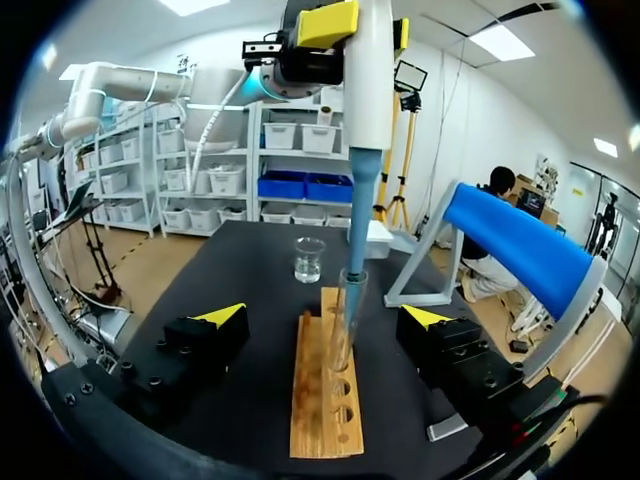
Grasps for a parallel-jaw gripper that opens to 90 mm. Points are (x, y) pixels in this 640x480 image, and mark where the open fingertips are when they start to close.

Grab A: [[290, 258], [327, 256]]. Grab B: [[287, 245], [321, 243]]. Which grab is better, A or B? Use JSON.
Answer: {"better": "A", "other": "misses"}

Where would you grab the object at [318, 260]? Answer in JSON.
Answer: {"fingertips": [[289, 254], [328, 257]]}

